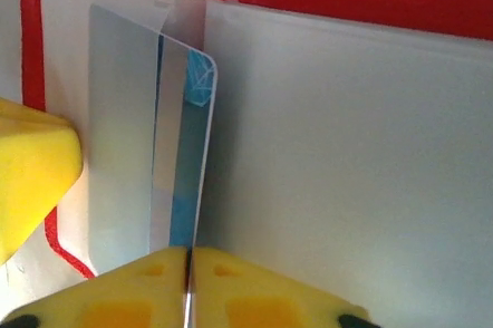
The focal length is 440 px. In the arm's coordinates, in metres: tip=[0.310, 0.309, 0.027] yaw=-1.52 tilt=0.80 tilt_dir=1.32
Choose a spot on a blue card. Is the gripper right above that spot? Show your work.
Blue card: at (154, 144)
Where the gripper would land: (225, 247)
Error right in the image ≈ -0.018 m
Error up in the image ≈ 0.022 m
Image right, in the arm's axes = (cos(yaw), sin(yaw)) = (cos(-1.52), sin(-1.52)) = (0.051, -0.999)
Image up, in the arm's axes = (-sin(yaw), cos(yaw)) = (0.999, 0.051)
Move = error right · image right + error up · image up = -0.018 · (0.051, -0.999) + 0.022 · (0.999, 0.051) = (0.021, 0.019) m
New position = tip + move = (0.310, 0.309) + (0.021, 0.019) = (0.331, 0.328) m
Length of the move = √(0.021² + 0.019²) = 0.028 m
Lined up (within 0.02 m)? 0.028 ≥ 0.02, so no
